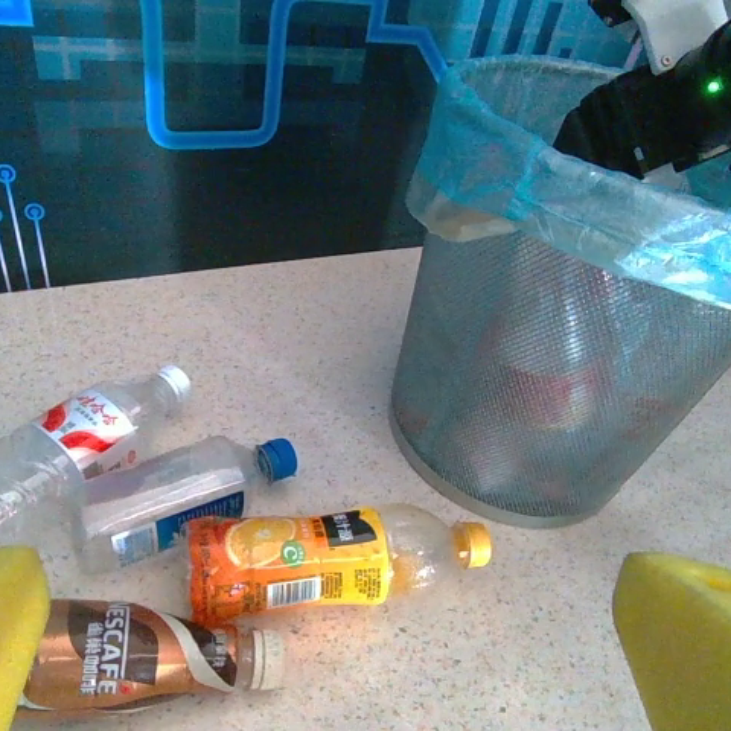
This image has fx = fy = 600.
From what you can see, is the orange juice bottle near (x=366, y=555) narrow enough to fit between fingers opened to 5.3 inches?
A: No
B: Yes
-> B
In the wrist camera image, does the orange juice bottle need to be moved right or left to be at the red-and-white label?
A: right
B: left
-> B
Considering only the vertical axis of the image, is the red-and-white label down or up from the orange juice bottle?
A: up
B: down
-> A
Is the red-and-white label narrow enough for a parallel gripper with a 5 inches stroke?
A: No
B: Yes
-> B
